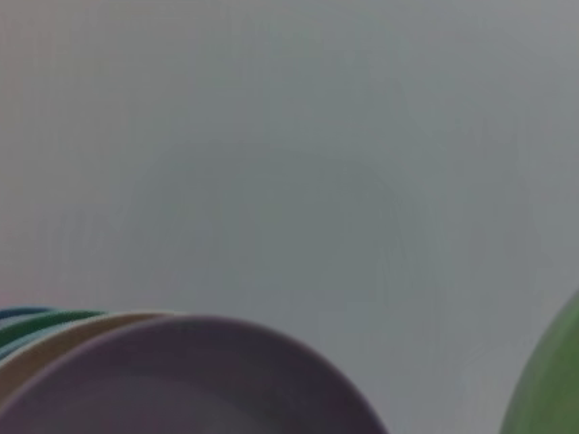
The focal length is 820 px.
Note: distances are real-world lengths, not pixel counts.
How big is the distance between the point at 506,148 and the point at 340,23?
130 millimetres

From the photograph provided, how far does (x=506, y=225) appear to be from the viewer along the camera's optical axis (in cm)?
51.2

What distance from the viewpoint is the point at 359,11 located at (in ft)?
1.657

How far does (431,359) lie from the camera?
0.490 meters

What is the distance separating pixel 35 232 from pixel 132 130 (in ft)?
0.256

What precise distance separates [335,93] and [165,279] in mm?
152

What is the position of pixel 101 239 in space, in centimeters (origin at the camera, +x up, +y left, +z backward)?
(-1.2, 10.4, -45.4)

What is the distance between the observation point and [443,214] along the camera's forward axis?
50.4cm

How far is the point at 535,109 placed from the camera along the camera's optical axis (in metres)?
0.525

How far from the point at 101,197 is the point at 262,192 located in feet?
0.301

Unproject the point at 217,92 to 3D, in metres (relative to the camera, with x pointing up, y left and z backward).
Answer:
(0.073, 0.042, -0.479)

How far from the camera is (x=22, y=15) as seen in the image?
0.458 metres

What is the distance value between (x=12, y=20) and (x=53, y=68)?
0.113ft

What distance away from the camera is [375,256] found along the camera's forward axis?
1.610 ft

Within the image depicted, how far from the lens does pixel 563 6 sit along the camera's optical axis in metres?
0.538

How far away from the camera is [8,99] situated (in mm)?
451

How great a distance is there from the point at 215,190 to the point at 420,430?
0.599 ft

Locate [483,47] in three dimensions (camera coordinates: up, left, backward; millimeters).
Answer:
(108, -123, -522)
